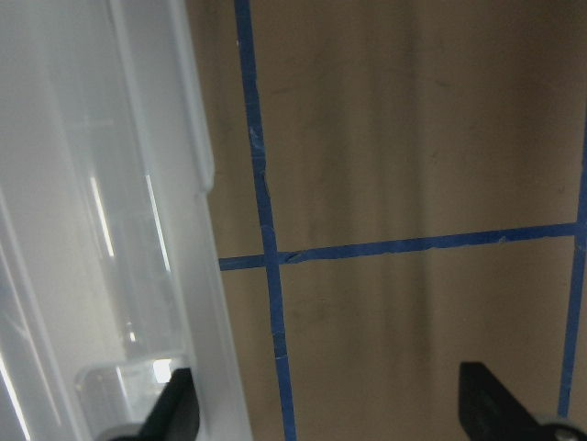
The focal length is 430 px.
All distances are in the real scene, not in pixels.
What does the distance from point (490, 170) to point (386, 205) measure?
7.9 cm

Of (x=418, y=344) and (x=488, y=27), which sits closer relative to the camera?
(x=488, y=27)

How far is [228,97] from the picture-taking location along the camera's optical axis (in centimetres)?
28.8

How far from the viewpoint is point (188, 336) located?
0.634 ft

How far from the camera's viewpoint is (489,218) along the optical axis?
1.047 ft

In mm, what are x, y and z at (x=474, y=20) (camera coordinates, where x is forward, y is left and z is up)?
(281, -119, 132)

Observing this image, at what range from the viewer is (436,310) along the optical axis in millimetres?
339

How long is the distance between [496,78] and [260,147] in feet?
0.553

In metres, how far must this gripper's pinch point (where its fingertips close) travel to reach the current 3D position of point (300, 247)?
0.164

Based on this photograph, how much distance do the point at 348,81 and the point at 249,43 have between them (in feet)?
0.228

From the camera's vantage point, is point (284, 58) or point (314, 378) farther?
point (314, 378)

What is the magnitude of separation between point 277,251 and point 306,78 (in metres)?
0.125

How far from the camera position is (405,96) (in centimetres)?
29.3

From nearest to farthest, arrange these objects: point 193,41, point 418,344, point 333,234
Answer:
1. point 193,41
2. point 333,234
3. point 418,344

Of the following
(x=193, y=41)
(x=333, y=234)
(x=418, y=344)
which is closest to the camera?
(x=193, y=41)

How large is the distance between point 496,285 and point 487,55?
171 millimetres

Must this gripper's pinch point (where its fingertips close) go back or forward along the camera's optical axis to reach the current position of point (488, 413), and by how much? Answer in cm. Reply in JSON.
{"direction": "back", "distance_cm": 3.7}

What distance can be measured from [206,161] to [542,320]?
29.3 centimetres

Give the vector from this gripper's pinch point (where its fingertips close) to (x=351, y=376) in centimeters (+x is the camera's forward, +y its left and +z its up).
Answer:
(19.2, -3.5, -7.1)

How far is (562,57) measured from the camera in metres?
0.290

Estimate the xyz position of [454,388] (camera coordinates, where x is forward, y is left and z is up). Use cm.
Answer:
(35.9, -13.4, -14.1)

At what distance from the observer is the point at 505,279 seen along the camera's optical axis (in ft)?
1.094

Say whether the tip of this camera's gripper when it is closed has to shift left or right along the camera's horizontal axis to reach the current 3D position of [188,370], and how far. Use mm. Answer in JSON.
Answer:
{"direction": "left", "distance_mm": 47}

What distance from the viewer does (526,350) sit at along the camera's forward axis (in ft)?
1.154

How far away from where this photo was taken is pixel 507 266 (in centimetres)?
33.1

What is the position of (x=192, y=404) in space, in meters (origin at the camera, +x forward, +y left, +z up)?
(0.136, 0.033, -0.059)
